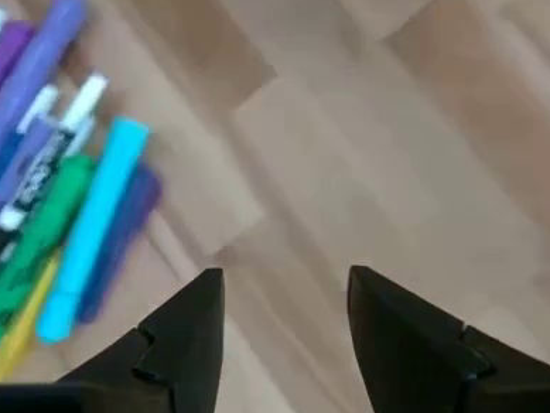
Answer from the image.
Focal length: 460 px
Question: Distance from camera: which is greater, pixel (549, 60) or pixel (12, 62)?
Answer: pixel (12, 62)

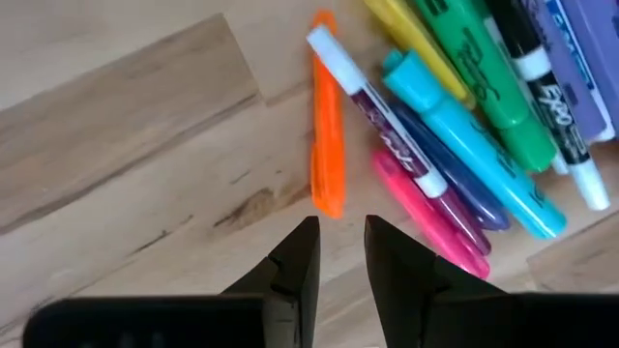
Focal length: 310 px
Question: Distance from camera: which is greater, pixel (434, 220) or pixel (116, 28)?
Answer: pixel (434, 220)

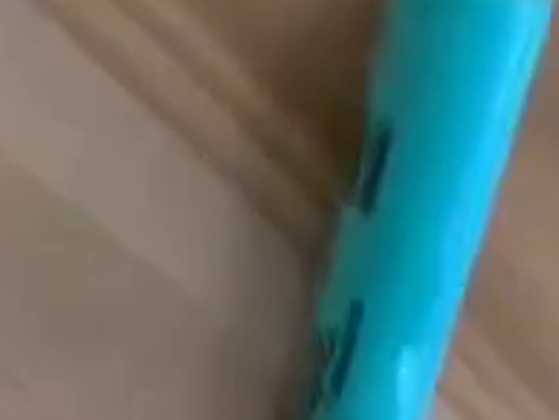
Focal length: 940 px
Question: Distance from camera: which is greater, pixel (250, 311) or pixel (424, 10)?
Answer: pixel (250, 311)

